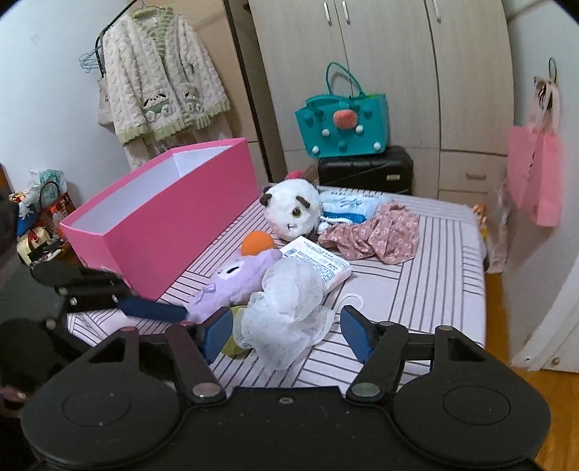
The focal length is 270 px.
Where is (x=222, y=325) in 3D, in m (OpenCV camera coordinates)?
(-0.029, 0.034, 0.119)

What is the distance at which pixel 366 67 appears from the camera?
83.0 centimetres

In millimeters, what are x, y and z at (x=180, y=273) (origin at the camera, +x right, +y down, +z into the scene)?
(-139, 28, 338)

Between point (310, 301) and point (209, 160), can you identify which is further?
point (209, 160)

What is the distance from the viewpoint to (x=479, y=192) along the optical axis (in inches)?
37.78

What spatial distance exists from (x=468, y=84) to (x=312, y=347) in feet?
3.63

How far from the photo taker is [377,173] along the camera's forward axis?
880 mm

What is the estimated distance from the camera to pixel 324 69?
35.03 inches

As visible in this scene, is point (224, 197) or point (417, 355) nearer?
point (417, 355)

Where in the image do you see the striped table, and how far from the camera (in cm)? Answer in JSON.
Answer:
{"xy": [434, 275], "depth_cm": 25.7}

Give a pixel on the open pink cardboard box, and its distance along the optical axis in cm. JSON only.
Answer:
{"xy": [163, 217], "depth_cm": 30.0}

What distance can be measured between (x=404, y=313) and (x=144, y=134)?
1081mm

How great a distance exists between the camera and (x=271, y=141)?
1286mm

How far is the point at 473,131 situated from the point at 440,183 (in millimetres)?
285

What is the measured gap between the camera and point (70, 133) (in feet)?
3.44

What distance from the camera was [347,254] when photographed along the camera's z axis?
0.30 meters

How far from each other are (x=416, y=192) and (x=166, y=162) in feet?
3.37

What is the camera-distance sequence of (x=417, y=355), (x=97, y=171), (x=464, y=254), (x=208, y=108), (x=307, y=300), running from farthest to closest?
1. (x=97, y=171)
2. (x=208, y=108)
3. (x=464, y=254)
4. (x=307, y=300)
5. (x=417, y=355)

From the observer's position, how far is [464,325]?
0.20 metres
